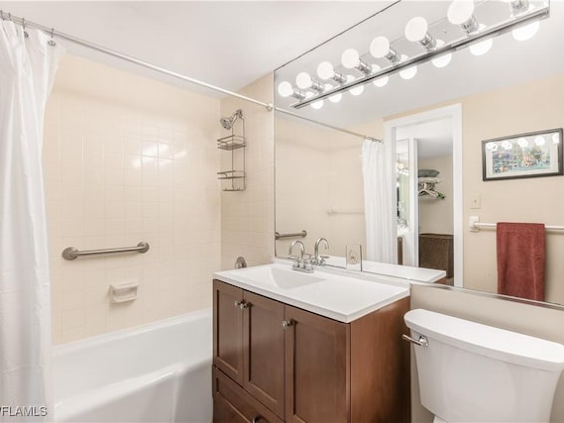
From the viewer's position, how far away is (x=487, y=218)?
44.6 inches

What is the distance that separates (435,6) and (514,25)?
36cm

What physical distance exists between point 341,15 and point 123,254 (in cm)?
210

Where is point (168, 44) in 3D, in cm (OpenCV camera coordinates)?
(-69, -102, 180)

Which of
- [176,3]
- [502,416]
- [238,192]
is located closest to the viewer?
[502,416]

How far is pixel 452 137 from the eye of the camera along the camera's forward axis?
124cm

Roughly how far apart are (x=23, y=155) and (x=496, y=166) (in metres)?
1.94

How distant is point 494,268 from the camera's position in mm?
1113

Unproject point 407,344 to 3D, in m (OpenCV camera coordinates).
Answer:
(0.58, 0.61, 1.29)

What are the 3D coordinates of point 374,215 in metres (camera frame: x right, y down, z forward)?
(0.51, 0.02, 1.57)

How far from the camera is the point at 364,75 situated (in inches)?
62.2

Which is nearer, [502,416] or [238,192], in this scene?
[502,416]

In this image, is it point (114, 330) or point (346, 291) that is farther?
point (114, 330)

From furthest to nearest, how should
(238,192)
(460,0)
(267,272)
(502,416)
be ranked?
(238,192) → (267,272) → (460,0) → (502,416)

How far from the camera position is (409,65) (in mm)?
1393

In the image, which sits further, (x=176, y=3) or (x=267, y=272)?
(x=267, y=272)

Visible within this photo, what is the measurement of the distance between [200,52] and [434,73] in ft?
4.61

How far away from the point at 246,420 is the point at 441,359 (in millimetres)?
981

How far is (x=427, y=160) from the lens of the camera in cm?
132

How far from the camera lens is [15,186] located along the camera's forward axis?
1270 millimetres

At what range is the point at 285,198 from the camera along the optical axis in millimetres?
2108

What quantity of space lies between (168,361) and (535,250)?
7.65 feet

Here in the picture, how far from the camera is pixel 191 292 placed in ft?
8.26
